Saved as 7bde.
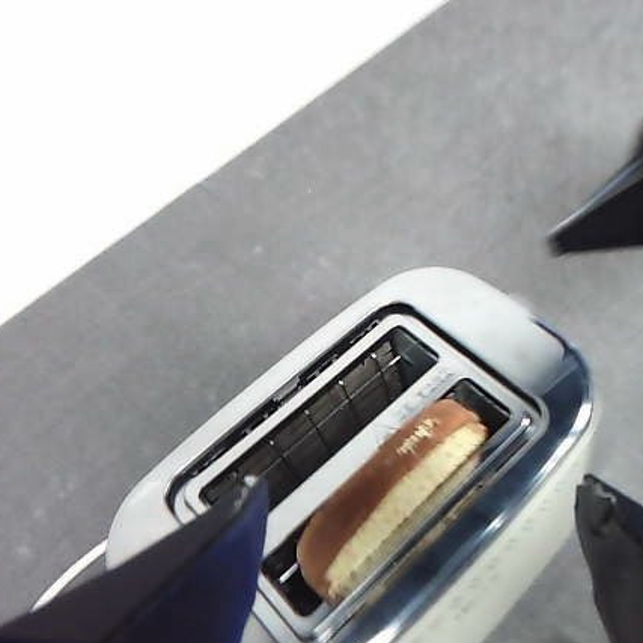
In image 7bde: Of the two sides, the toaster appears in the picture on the right.
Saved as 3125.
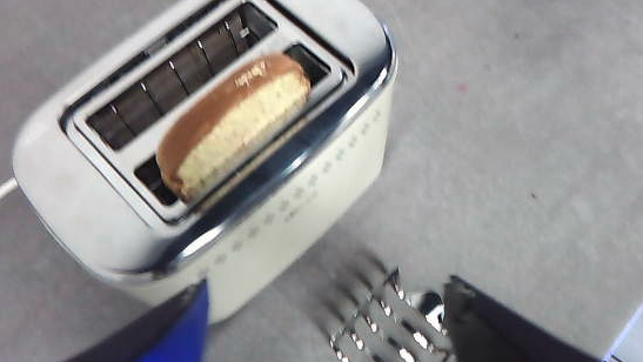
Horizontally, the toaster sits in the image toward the left.
